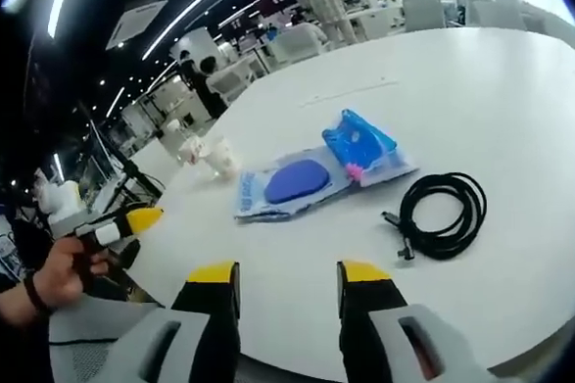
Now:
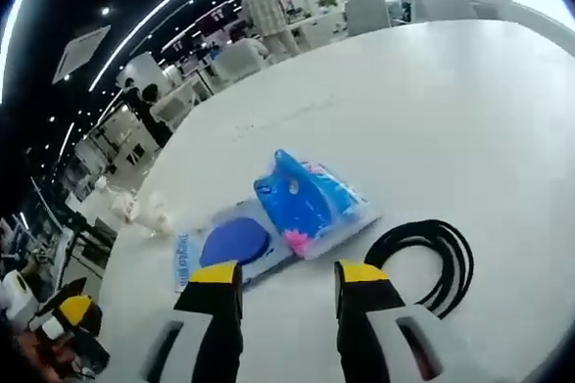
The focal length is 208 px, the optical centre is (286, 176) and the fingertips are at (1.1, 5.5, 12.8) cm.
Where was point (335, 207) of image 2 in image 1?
[386, 148]
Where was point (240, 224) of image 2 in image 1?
[304, 165]
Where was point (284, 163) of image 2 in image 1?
[349, 119]
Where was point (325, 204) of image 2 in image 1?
[379, 146]
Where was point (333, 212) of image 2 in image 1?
[385, 151]
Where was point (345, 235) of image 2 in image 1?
[391, 174]
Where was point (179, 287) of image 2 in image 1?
[240, 213]
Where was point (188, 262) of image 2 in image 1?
[252, 193]
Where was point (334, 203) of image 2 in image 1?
[386, 146]
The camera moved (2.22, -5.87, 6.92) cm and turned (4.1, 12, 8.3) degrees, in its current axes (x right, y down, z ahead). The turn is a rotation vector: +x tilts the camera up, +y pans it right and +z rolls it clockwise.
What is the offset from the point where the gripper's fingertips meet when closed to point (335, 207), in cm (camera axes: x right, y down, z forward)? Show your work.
Match in image 1: (386, 148)
Lens distortion: too large to triangulate
Depth ≈ 18.5 cm
Right of the camera = (x − centre x) × depth ÷ focal length = (335 − 286) × 18.5 ÷ 208 = 4.4 cm
Down from the camera = (y − centre y) × depth ÷ focal length = (207 − 176) × 18.5 ÷ 208 = 2.8 cm
From the fingertips = (right, down, depth) − fingertips = (4.4, 2.8, 18.5) − (1.1, 5.5, 12.8) = (3.3, -2.7, 5.7) cm
If I closed now, would that point be between the fingertips? no
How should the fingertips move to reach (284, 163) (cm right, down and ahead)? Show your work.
Match in image 1: (349, 119)
Lens distortion: too large to triangulate
Depth ≈ 24.4 cm
Right of the camera = (x − centre x) × depth ÷ focal length = (284 − 286) × 24.4 ÷ 208 = -0.2 cm
Down from the camera = (y − centre y) × depth ÷ focal length = (163 − 176) × 24.4 ÷ 208 = -1.5 cm
From the fingertips = (right, down, depth) − fingertips = (-0.2, -1.5, 24.4) − (1.1, 5.5, 12.8) = (-1.3, -7.0, 11.6) cm
If I closed now, would that point be between the fingertips? no
